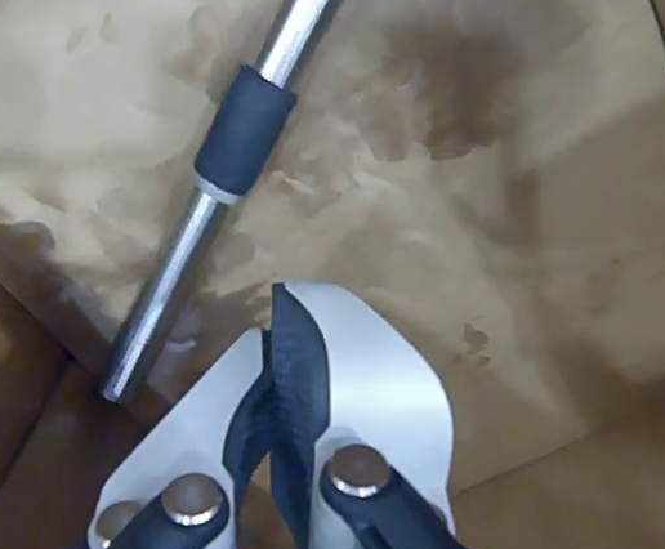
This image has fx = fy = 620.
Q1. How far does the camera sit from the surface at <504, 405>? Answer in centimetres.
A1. It's roughly 25.1 centimetres from the lens.

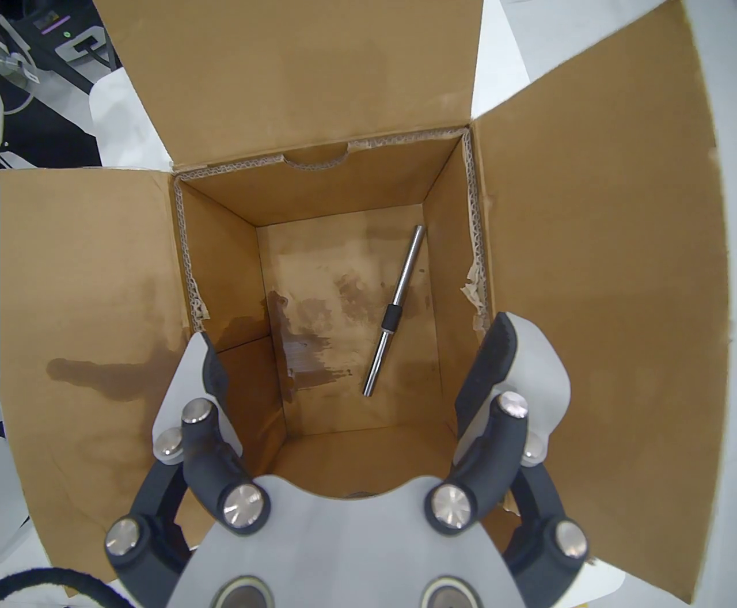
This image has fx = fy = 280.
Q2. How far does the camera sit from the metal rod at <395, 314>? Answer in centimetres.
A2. It's roughly 33.9 centimetres from the lens.

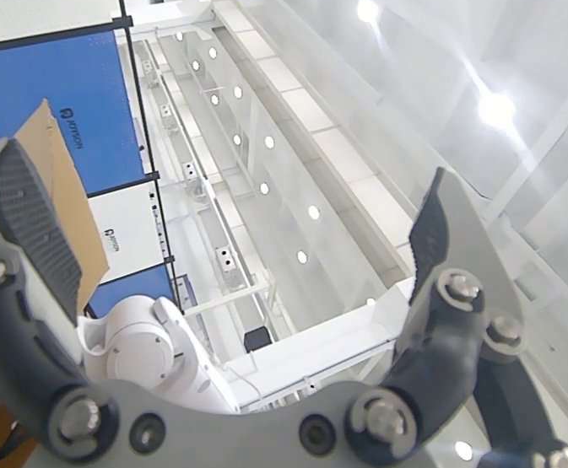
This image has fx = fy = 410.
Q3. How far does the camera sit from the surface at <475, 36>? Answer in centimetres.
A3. It's roughly 602.6 centimetres from the lens.

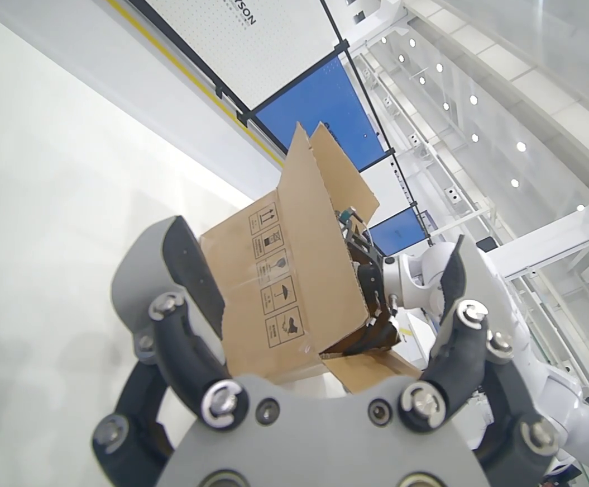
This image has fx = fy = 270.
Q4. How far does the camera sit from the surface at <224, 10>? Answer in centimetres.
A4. It's roughly 180.2 centimetres from the lens.

